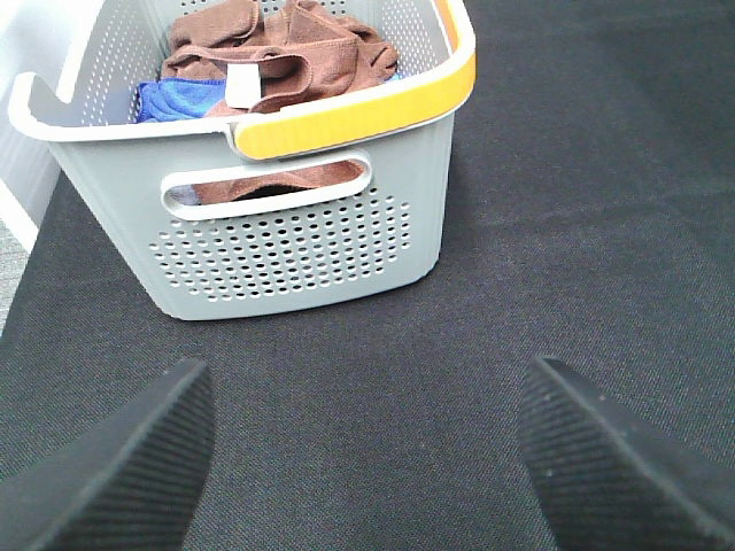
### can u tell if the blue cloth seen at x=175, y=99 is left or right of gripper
For the blue cloth seen at x=175, y=99, it's left.

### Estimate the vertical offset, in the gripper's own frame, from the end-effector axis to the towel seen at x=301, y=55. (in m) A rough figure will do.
The towel seen at x=301, y=55 is 0.06 m up.

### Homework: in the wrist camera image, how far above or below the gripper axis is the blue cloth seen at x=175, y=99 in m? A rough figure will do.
0.02 m up relative to the gripper axis.

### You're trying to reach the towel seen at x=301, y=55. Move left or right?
Left, judging by the image.

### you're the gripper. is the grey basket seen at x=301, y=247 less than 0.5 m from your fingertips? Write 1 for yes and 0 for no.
1

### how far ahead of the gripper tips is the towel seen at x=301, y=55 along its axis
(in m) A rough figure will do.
0.39 m more.

